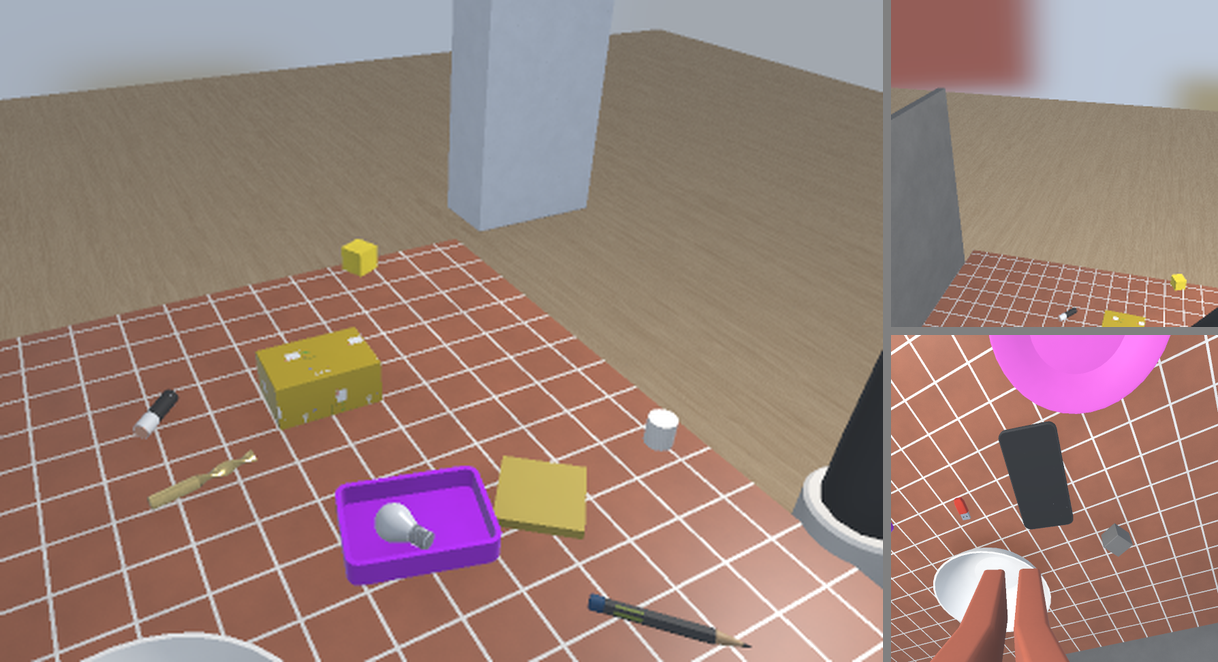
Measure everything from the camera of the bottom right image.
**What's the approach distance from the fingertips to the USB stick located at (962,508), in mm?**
288 mm or so.

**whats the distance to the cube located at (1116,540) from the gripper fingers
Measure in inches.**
The cube located at (1116,540) is 11.9 in away.

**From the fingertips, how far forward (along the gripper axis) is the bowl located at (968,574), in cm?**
32.9 cm forward.

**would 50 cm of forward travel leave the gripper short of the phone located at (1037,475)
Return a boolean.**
false

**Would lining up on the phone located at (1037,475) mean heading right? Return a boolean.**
true

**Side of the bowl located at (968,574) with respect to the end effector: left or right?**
The bowl located at (968,574)? left.

